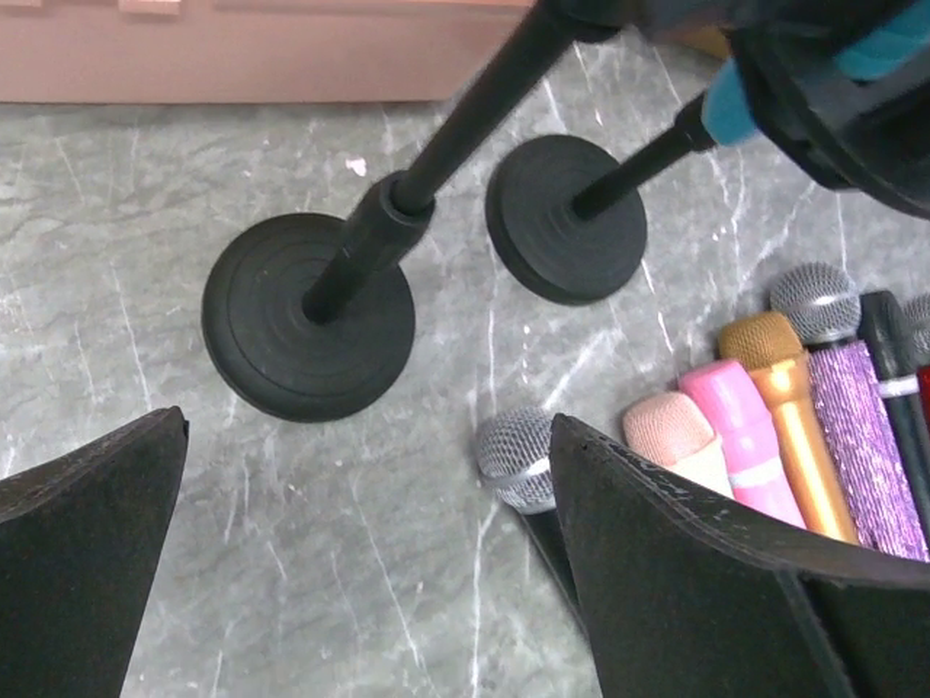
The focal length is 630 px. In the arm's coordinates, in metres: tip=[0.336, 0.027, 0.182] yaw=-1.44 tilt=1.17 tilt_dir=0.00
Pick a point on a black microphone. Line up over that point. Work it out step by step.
Black microphone: pixel (884, 330)
Spot straight below the gripper: (275, 475)
Gap right in the image ≈ 0.393 m
Gap up in the image ≈ 0.106 m
Image right, in the arm's axes = (cos(yaw), sin(yaw)) = (cos(-1.44), sin(-1.44)) = (0.130, -0.991)
Image up, in the arm's axes = (-sin(yaw), cos(yaw)) = (0.991, 0.130)
Move = gap right × image right + gap up × image up = 0.393 × (0.130, -0.991) + 0.106 × (0.991, 0.130) = (0.156, -0.376) m
New position = tip + move = (0.336, 0.027) + (0.156, -0.376) = (0.492, -0.349) m
Distance to move = √(0.156² + (-0.376)²) = 0.407 m
Lined up to begin with (within 0.02 m)? 0.407 ≥ 0.02, so no
